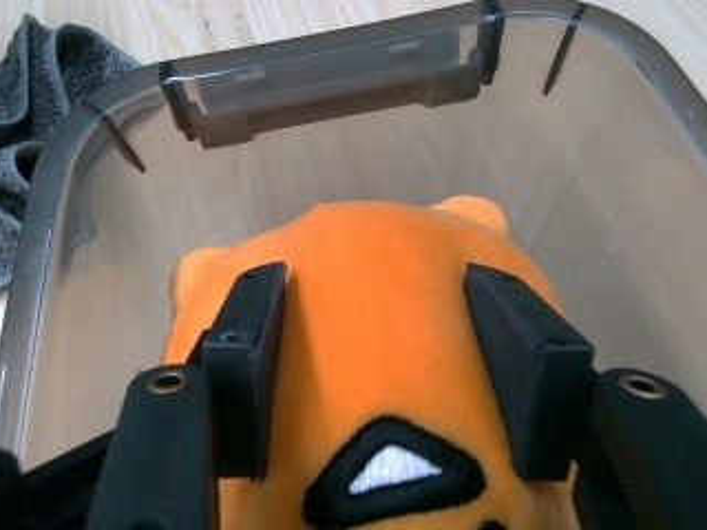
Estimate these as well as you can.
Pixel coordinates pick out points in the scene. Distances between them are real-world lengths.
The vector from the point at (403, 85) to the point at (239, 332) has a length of 10.6 centimeters.
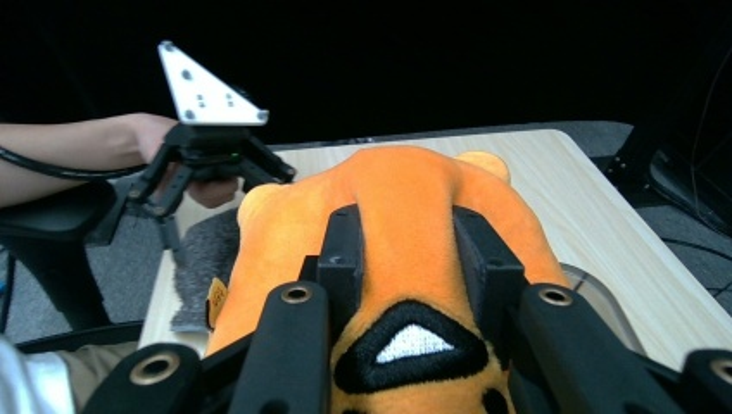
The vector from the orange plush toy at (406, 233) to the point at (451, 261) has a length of 1.2 centimeters.
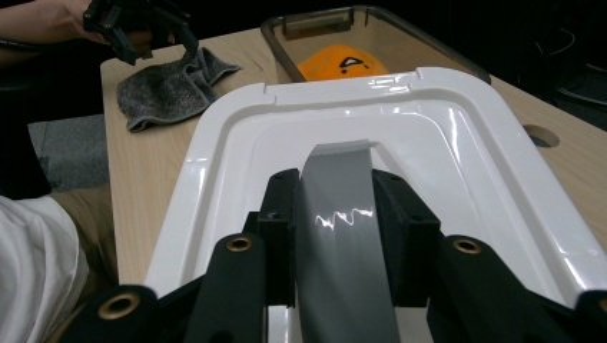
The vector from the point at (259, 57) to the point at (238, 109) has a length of 45.9 centimeters.
